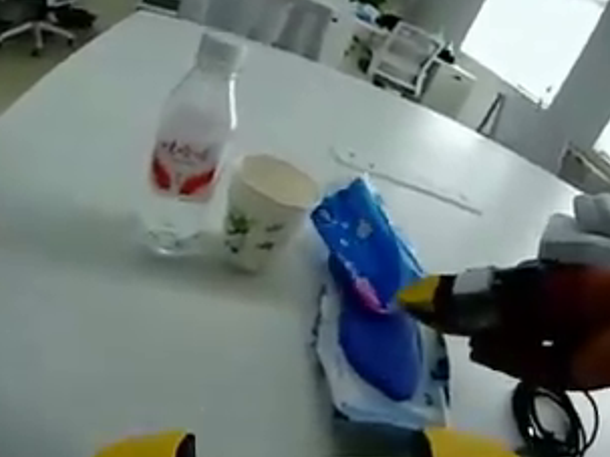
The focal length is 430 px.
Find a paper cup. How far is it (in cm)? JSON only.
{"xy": [258, 214], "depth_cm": 31.5}
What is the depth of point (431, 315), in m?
0.331
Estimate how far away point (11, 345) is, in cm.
21.4
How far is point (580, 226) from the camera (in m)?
0.265
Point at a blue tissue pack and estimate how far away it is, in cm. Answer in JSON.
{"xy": [369, 258], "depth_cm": 38.2}
